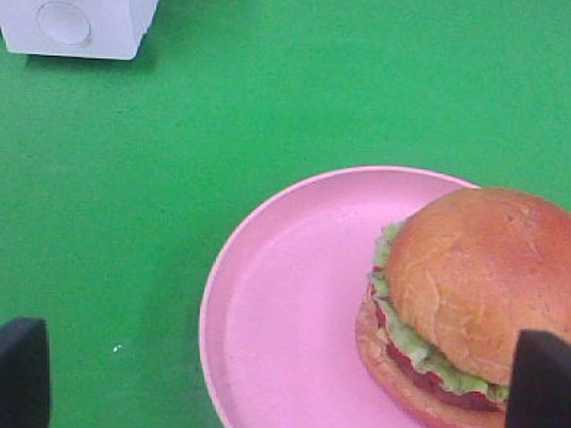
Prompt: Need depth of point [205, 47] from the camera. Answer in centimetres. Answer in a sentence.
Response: The range from the camera to point [205, 47] is 55.7 cm.

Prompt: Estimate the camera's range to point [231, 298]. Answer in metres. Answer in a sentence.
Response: The estimated depth of point [231, 298] from the camera is 0.412 m.

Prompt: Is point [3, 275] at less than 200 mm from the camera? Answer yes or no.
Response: no

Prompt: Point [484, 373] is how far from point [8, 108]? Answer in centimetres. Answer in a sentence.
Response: Between point [8, 108] and point [484, 373], the distance is 36.3 cm.

